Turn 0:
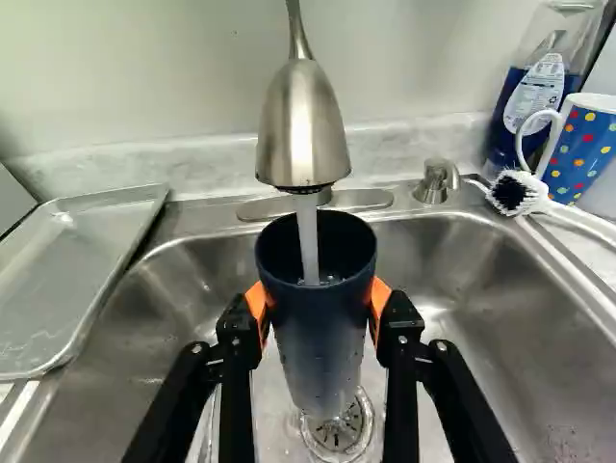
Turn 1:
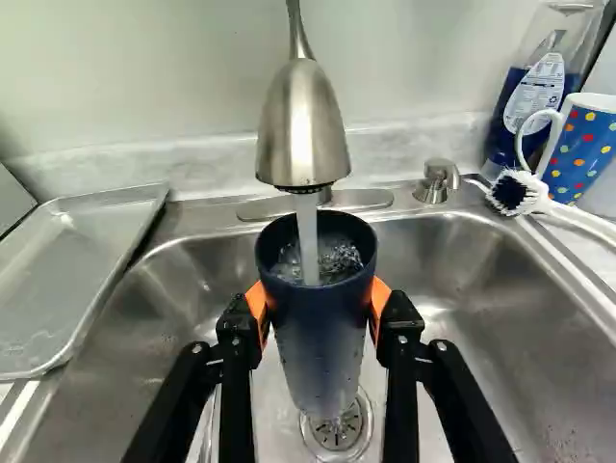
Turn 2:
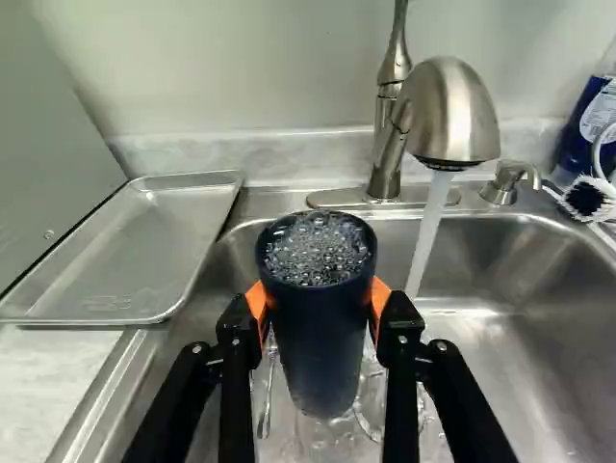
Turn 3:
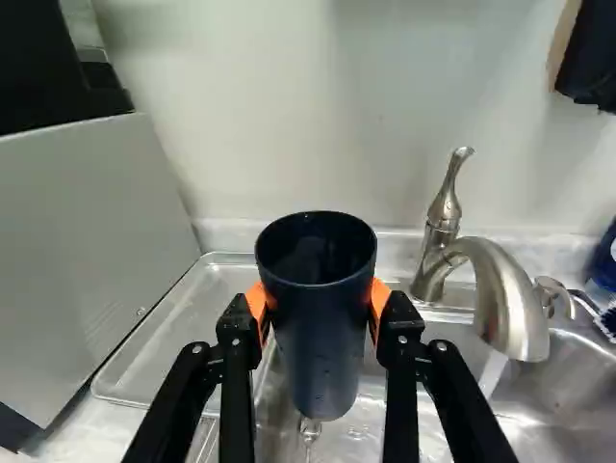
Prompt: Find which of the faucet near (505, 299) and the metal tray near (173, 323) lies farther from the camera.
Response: metal tray

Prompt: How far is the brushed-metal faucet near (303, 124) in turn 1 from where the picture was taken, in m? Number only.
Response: 0.111

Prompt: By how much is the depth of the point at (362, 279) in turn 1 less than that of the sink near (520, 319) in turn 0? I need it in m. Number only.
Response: 0.203

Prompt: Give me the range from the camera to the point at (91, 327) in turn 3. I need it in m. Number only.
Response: 0.308

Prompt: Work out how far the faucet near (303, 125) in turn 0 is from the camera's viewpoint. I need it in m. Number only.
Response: 0.111

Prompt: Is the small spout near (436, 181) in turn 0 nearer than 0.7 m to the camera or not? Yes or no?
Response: yes

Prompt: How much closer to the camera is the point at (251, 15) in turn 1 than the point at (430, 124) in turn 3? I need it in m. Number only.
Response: 0.081

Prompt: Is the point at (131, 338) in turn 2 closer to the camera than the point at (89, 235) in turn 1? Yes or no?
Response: yes

